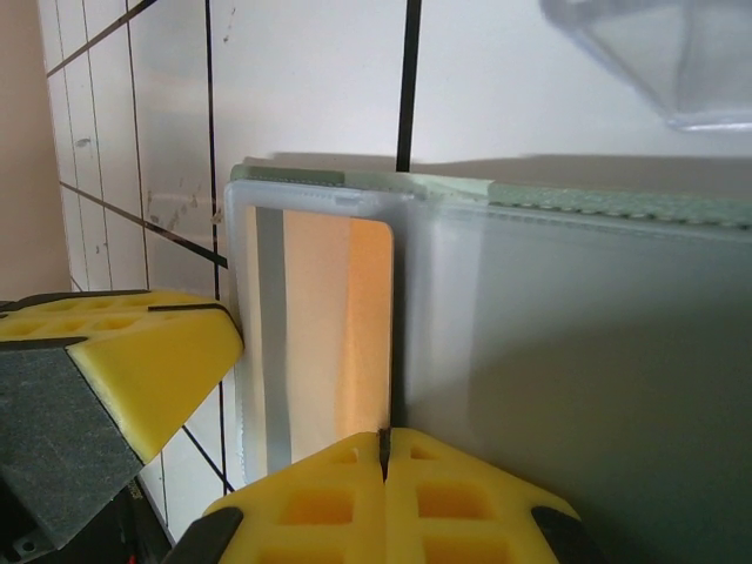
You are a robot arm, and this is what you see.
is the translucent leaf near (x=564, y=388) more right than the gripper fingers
yes
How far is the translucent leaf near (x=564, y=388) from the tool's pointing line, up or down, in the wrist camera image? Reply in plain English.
A correction of 3.1 centimeters up.
